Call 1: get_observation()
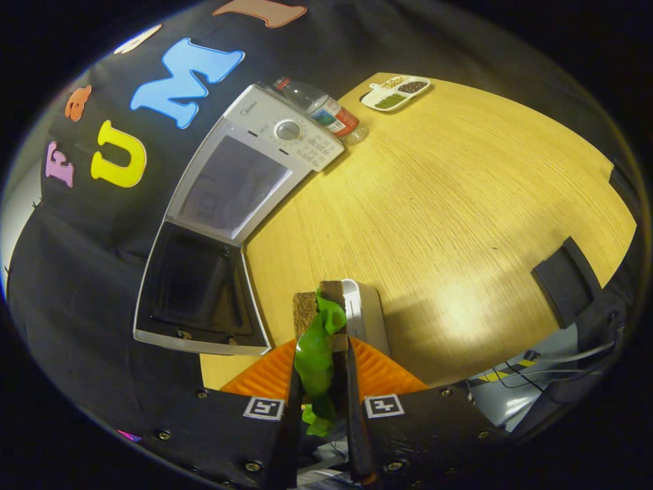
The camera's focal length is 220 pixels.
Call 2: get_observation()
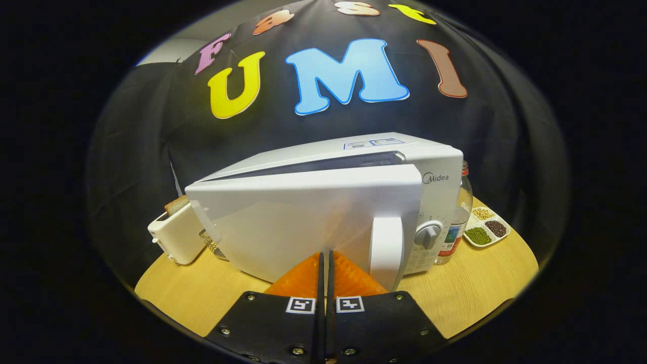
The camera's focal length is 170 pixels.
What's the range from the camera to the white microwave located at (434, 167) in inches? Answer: 5.2 in
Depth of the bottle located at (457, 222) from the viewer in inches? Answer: 7.2 in
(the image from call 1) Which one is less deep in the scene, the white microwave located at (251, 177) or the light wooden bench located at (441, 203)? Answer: the light wooden bench
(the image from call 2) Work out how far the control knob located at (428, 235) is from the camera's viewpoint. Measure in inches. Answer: 6.4 in
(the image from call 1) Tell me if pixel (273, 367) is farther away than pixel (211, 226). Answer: nope
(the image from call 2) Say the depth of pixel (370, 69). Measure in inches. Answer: 14.1 in
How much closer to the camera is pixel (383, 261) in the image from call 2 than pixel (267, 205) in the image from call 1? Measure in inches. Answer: 15.7 in
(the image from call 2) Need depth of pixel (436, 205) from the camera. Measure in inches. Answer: 5.9 in
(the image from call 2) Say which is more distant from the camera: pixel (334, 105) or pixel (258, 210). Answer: pixel (334, 105)
